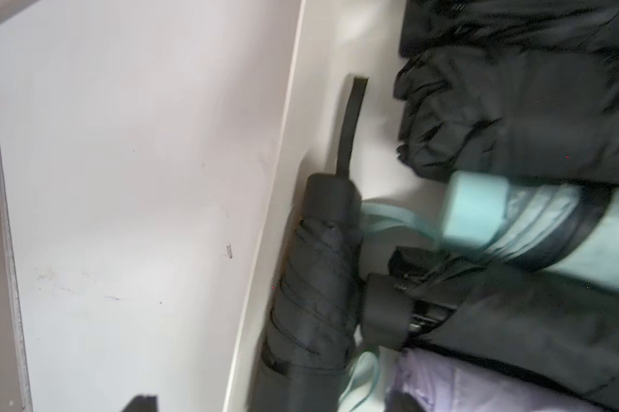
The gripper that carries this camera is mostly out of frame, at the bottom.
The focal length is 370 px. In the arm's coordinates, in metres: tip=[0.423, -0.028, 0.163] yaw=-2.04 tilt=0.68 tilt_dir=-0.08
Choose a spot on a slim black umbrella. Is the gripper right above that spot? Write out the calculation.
Slim black umbrella: pixel (307, 329)
Going straight down, the gripper lands at: (327, 337)
Gap right in the picture: about -0.010 m
Gap up in the picture: about 0.004 m
Picture right, in the arm's axes = (cos(yaw), sin(yaw)) = (cos(-2.04), sin(-2.04)) = (-0.452, -0.892)
Picture up, in the arm's axes = (-sin(yaw), cos(yaw)) = (0.892, -0.452)
Move = gap right * picture right + gap up * picture up = -0.010 * (-0.452, -0.892) + 0.004 * (0.892, -0.452) = (0.008, 0.007) m
Target = tip + move = (0.423, -0.028) + (0.008, 0.007) = (0.431, -0.021) m
Distance to move = sqrt(0.008^2 + 0.007^2) = 0.011 m
Lined up (within 0.02 m)? 0.011 < 0.02, so yes
